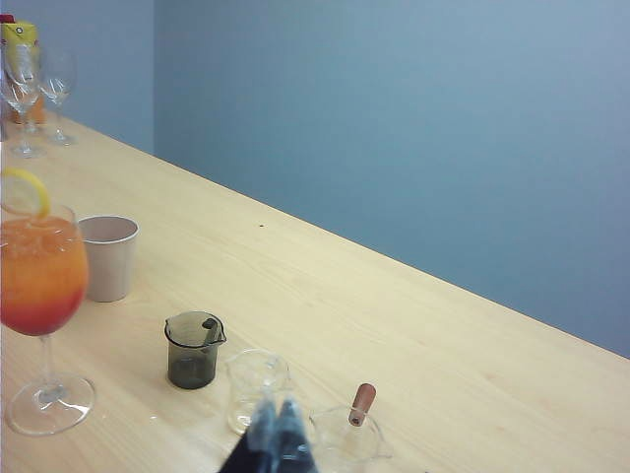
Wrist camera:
Prompt: How long would a straight line from the goblet located at (x=39, y=277) to the surface at (x=521, y=236) be in cm?
Response: 157 centimeters

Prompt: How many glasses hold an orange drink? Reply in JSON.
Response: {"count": 1}

Prompt: For the beige paper cup located at (x=109, y=256) and the lemon slice located at (x=22, y=192), which is farther from the camera?
Response: The beige paper cup

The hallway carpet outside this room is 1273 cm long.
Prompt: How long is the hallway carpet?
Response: 1273 cm

Prompt: Need the closer of the surface at (x=141, y=49) and the goblet located at (x=39, y=277) to the camera.
Response: The goblet located at (x=39, y=277)

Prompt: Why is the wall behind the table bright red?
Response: The wall isn't red; it's blue.

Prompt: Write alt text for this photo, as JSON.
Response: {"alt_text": "A light wooden table with a garnished cocktail, a beige cup and small glass vessels against a plain wall"}

Prompt: The surface at (x=55, y=138) — depth in cm?
Response: 106 centimeters

